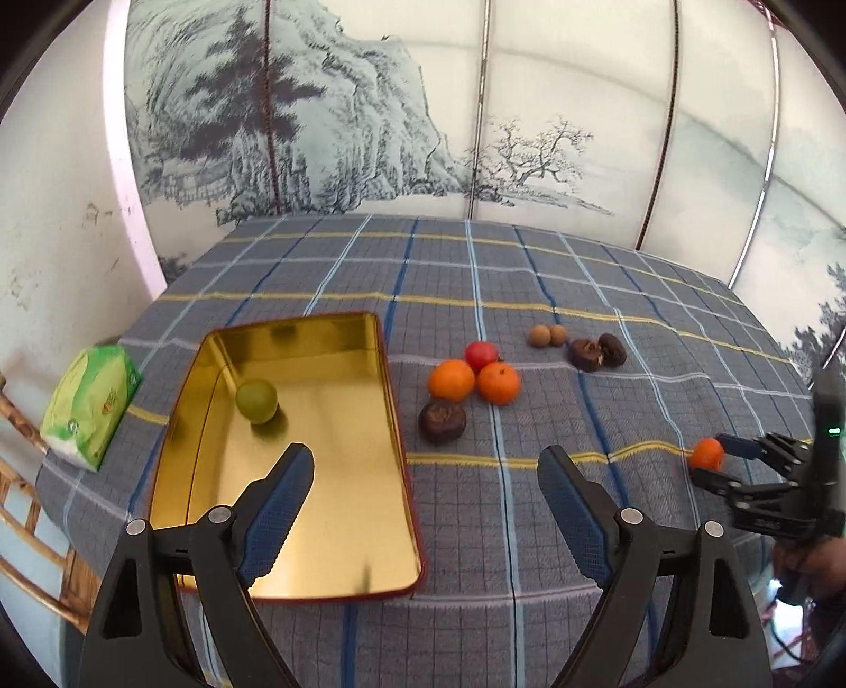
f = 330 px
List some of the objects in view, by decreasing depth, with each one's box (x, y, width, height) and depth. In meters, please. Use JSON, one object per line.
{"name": "dark brown mushroom", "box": [598, 333, 29, 35], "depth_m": 0.317}
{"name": "dark brown mushroom", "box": [569, 339, 35, 34], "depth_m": 0.315}
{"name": "red fruit", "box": [464, 341, 36, 33], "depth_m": 0.301}
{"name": "dark brown mushroom", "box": [418, 399, 49, 46], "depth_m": 0.248}
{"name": "green fruit", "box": [235, 379, 43, 46], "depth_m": 0.240}
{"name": "gold tray", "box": [150, 313, 274, 288], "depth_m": 0.198}

